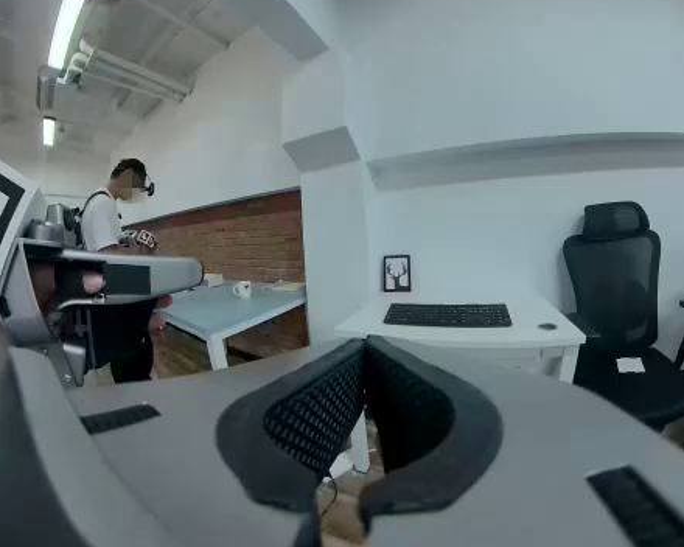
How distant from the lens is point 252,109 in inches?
57.99

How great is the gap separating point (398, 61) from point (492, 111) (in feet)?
1.903

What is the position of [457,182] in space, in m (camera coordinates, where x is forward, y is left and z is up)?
(1.051, -0.597, 0.454)

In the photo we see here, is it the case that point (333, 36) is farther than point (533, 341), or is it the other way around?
point (333, 36)

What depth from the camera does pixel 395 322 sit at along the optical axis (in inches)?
32.19

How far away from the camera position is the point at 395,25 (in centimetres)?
84.6

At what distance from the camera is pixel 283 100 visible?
3.540ft

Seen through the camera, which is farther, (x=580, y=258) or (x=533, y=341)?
(x=580, y=258)

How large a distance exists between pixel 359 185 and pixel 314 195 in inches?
10.95

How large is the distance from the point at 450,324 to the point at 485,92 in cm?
104.7

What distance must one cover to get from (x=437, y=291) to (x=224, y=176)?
1.761 meters

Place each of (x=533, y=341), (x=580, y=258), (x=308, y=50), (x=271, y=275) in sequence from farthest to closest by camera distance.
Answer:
(x=271, y=275) → (x=308, y=50) → (x=580, y=258) → (x=533, y=341)

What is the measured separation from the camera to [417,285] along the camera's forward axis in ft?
4.103

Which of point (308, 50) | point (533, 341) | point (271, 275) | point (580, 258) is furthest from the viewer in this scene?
point (271, 275)

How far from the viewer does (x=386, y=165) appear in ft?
3.849

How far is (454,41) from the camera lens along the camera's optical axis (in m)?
0.739

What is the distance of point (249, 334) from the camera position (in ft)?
6.504

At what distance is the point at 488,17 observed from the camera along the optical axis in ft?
2.007

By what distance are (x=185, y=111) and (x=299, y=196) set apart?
192.2 centimetres

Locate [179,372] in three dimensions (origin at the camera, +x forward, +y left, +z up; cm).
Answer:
(189.2, 142.1, -91.3)

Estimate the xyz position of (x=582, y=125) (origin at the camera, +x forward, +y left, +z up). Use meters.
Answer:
(0.583, -1.068, 0.604)

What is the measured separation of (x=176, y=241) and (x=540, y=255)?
3.247 metres
